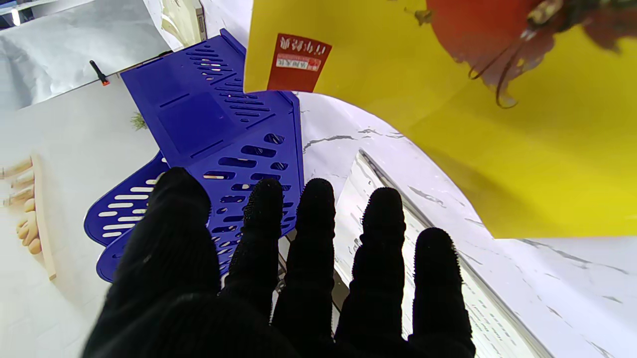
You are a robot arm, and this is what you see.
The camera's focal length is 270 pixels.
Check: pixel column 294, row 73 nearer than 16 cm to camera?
yes
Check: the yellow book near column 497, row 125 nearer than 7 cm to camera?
no
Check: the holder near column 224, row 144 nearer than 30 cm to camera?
yes
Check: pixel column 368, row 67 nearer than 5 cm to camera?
no
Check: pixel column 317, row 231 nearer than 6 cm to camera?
no
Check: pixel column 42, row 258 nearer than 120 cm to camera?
yes
